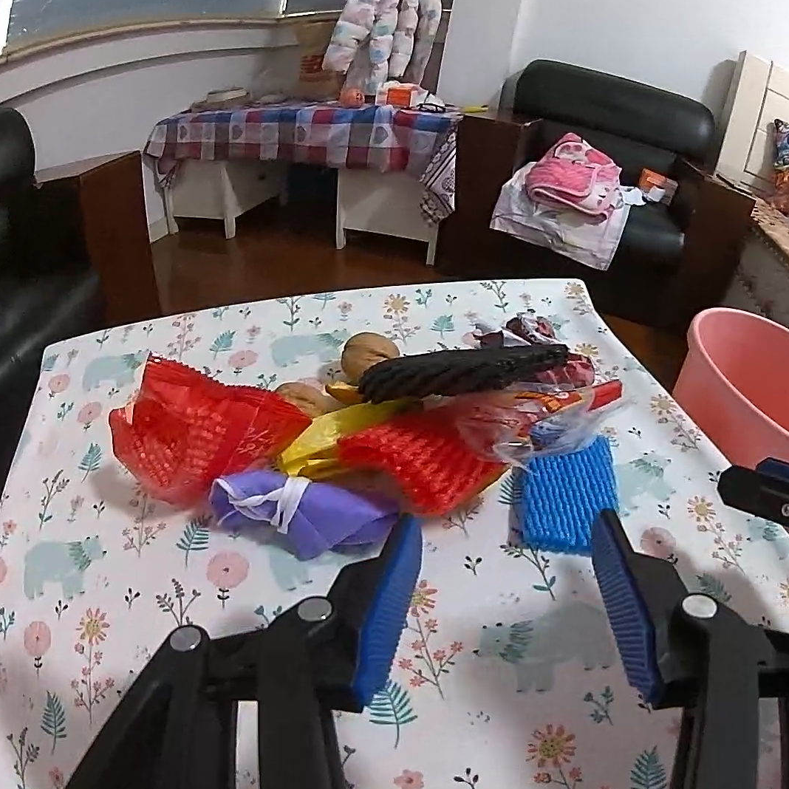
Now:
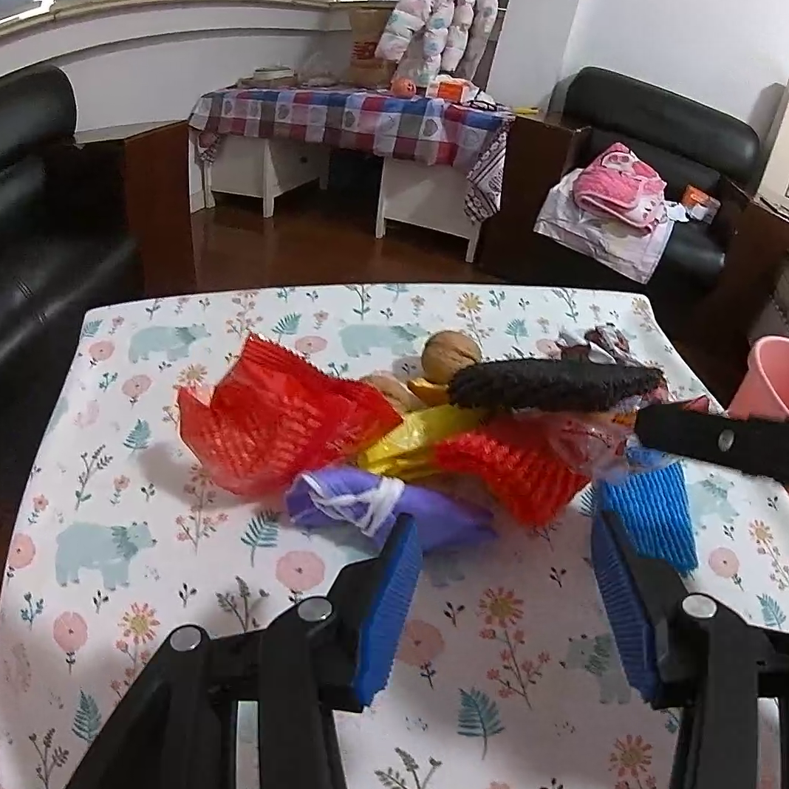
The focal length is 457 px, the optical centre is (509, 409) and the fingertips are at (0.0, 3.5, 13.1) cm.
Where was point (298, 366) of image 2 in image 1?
[197, 379]
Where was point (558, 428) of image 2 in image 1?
[466, 416]
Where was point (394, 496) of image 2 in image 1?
[299, 493]
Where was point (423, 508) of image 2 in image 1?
[330, 503]
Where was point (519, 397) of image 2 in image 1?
[418, 386]
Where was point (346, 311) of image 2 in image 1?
[276, 324]
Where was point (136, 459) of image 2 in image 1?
[89, 480]
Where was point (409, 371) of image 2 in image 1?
[333, 375]
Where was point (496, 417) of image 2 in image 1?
[408, 411]
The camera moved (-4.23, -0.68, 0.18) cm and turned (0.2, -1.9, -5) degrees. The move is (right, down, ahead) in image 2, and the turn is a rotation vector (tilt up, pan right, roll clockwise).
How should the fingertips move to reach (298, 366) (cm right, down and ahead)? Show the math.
In image 1: (197, 379)
Lens distortion: too large to triangulate
Depth ≈ 15.6 cm
Right of the camera ≈ -7.8 cm
Down from the camera ≈ -1.6 cm
From the fingertips = (right, down, depth) - fingertips = (-7.8, -1.6, 15.6) - (0.0, 3.5, 13.1) = (-7.8, -5.1, 2.5) cm
Between the fingers? no
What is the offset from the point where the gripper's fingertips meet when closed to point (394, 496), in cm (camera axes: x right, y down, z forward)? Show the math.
In image 1: (299, 493)
Lens distortion: too large to triangulate
Depth ≈ 18.8 cm
Right of the camera ≈ -4.9 cm
Down from the camera ≈ 3.7 cm
From the fingertips = (right, down, depth) - fingertips = (-4.9, 3.7, 18.8) - (0.0, 3.5, 13.1) = (-4.9, 0.2, 5.7) cm
Between the fingers? no
